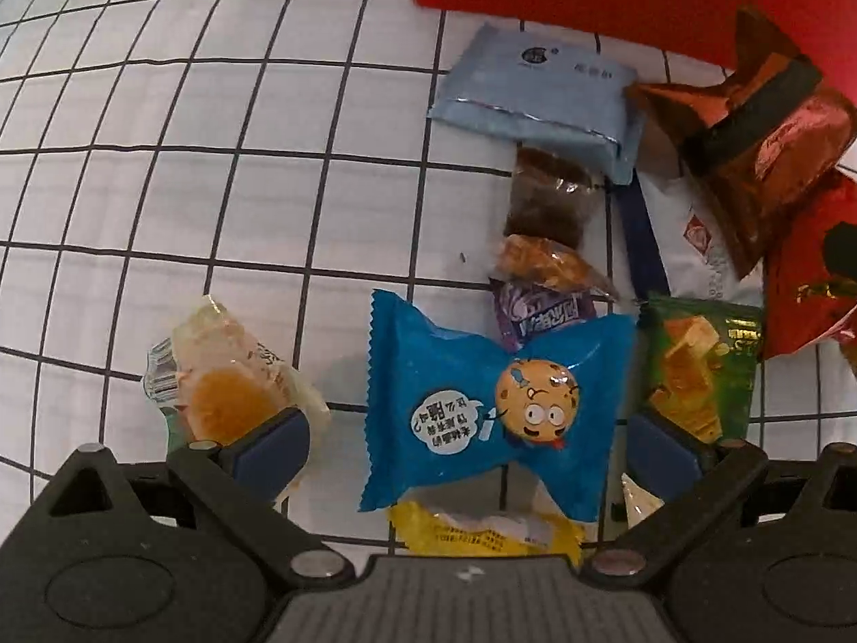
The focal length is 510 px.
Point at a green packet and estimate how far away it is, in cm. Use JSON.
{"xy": [703, 346], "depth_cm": 16.9}
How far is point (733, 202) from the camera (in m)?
0.176
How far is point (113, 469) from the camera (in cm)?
7.3
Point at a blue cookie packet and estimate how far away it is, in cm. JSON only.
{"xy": [457, 407], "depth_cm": 14.1}
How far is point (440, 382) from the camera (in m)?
0.144
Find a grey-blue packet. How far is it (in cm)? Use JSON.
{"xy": [543, 92], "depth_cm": 19.3}
